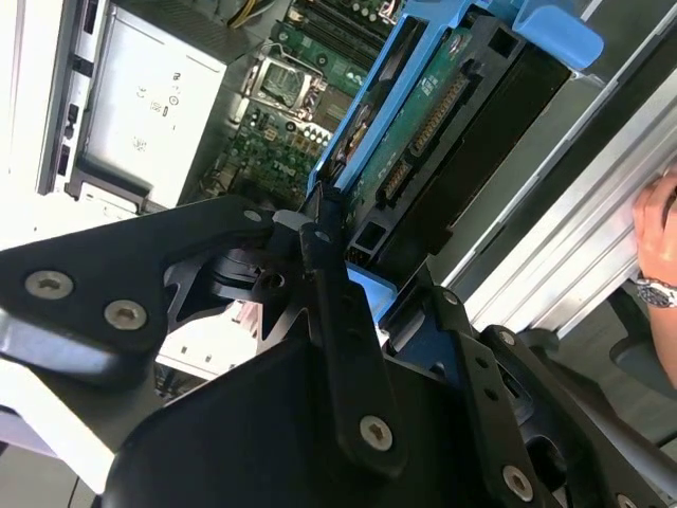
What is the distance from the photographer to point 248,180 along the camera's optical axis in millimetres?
463

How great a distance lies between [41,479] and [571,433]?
1.580m

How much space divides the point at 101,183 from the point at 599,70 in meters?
0.373

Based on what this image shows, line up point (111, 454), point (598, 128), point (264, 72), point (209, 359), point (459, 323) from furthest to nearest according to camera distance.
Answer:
point (209, 359) > point (264, 72) > point (598, 128) > point (459, 323) > point (111, 454)

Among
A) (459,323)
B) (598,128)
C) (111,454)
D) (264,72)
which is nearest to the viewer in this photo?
(111,454)

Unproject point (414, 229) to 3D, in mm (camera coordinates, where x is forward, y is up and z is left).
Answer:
(124, 7, -23)

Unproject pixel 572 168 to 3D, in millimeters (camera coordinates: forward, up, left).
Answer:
(303, 61, -172)

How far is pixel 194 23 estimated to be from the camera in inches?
13.06

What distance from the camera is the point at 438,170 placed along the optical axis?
11.6 cm

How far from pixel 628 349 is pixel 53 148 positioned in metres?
0.830

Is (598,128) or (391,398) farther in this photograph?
(598,128)

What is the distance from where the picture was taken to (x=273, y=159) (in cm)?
46.7

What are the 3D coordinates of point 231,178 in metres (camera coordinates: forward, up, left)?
(0.458, 0.081, 0.115)

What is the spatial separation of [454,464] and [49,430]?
6.7 centimetres

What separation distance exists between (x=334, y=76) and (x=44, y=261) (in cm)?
39.5

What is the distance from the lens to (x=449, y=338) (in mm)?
103

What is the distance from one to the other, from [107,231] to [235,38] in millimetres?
336

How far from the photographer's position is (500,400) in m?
0.086

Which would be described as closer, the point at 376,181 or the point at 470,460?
the point at 470,460

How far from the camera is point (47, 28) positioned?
26.3 centimetres

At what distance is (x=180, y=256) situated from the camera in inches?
3.41

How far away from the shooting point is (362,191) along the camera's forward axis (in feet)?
0.455

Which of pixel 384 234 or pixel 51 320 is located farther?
pixel 384 234
